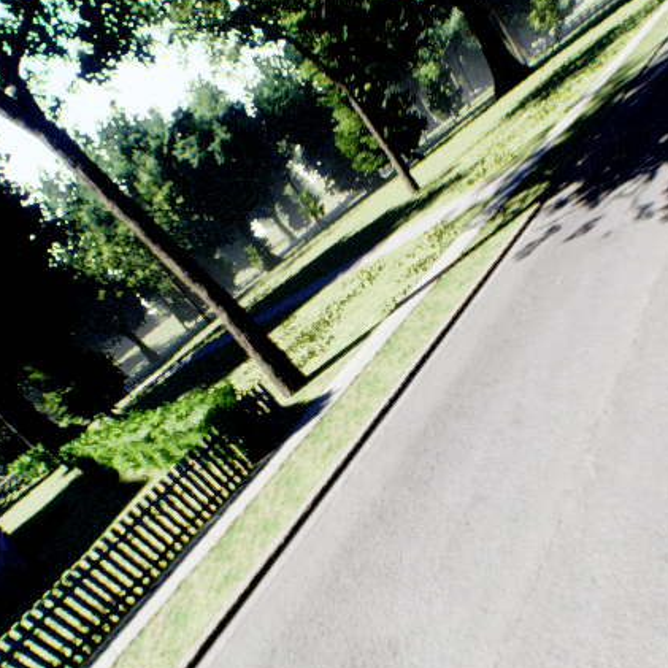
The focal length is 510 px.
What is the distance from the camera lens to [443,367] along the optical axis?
8.97 m

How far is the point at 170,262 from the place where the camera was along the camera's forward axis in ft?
44.3

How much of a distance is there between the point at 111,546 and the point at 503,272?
9521 millimetres

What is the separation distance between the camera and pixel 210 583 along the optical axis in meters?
7.89

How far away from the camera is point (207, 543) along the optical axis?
933 cm

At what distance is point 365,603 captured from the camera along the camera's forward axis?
5201 mm

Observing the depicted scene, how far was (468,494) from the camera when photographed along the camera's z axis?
5.53 metres

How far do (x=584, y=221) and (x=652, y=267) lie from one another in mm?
3679

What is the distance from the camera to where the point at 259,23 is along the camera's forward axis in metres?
36.4

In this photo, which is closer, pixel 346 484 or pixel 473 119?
pixel 346 484

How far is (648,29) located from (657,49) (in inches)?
349

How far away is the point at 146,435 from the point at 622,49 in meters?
29.7

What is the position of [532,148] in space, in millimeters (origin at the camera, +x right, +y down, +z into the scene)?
(8344, -7664, 21169)

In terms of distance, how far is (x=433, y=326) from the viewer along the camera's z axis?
10.8 m

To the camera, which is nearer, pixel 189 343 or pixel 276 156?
pixel 189 343

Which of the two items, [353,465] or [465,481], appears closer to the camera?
[465,481]

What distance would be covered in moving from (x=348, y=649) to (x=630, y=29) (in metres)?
41.3

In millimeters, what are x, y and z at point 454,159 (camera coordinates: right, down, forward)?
(9295, -13017, 39039)

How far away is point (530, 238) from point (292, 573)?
900cm

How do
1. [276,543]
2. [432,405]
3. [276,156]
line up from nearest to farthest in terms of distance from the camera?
[276,543] → [432,405] → [276,156]

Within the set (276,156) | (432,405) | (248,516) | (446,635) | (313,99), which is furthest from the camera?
(276,156)

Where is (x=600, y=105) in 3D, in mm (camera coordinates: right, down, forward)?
(9846, -8334, 18492)

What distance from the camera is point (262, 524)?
27.5 ft
